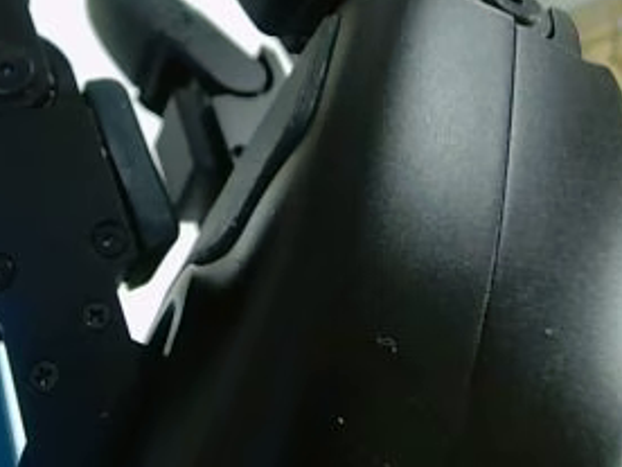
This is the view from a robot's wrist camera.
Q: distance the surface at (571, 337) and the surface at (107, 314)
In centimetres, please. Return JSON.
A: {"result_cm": 4.3}
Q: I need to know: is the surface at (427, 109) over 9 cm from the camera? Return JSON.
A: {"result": false}
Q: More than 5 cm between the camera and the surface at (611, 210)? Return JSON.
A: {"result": true}
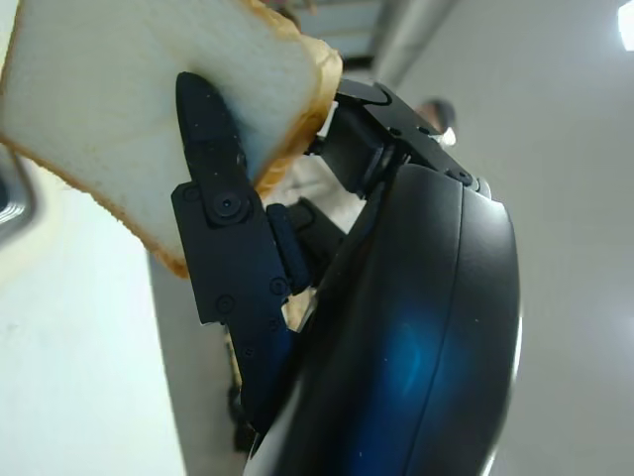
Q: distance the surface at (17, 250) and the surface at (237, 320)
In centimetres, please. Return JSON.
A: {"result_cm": 13.3}
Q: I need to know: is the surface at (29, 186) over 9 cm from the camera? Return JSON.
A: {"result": true}
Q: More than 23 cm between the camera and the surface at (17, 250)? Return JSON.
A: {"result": false}
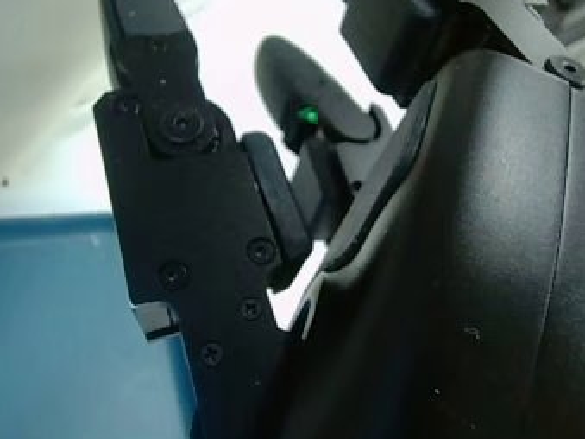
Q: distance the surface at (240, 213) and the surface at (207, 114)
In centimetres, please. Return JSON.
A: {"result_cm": 1.8}
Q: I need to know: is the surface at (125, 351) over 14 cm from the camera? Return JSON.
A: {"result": true}
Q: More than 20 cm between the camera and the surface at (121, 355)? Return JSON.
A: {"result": true}
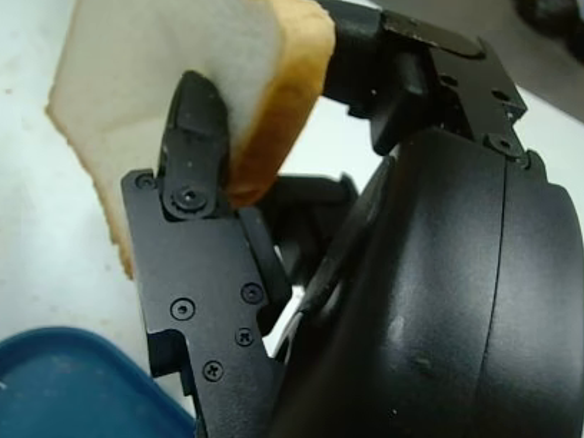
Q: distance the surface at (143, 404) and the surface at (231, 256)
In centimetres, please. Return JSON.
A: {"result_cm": 13.6}
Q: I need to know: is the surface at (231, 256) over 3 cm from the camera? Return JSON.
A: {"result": true}
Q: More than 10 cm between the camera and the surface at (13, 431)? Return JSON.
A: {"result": true}
